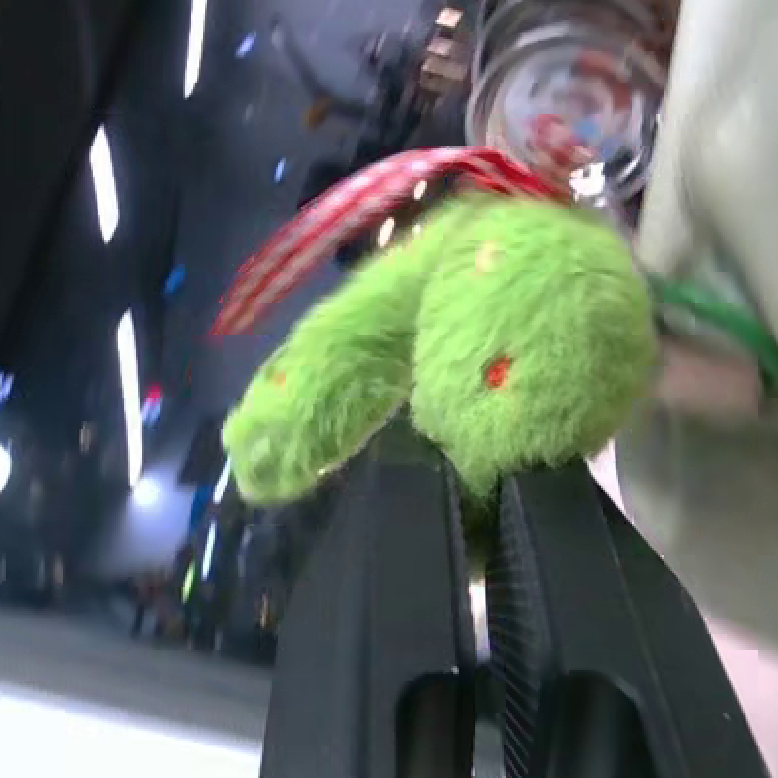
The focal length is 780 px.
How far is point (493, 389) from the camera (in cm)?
8.0
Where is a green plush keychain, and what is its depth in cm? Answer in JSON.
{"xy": [505, 318], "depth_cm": 8.1}
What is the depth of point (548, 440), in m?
0.08
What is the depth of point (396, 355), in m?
0.10
